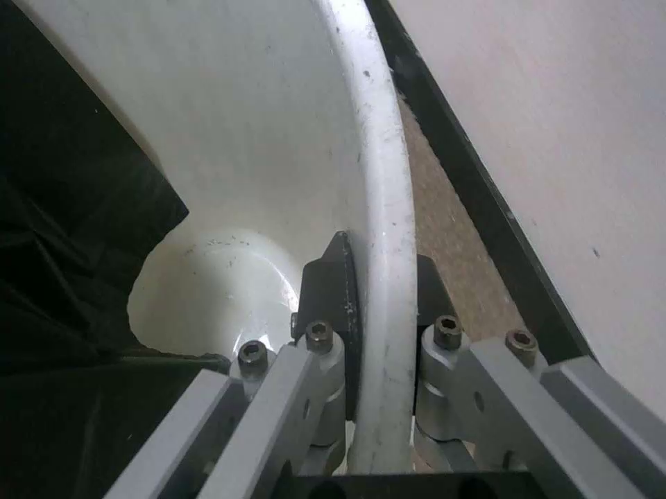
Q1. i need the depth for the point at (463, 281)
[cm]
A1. 42.5 centimeters

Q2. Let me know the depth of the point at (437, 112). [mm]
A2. 452 millimeters

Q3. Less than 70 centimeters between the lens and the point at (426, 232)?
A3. yep

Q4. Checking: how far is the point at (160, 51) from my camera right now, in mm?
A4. 176 millimeters

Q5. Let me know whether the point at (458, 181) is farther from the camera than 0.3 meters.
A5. yep

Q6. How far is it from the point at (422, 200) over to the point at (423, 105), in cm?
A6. 10.3 centimeters

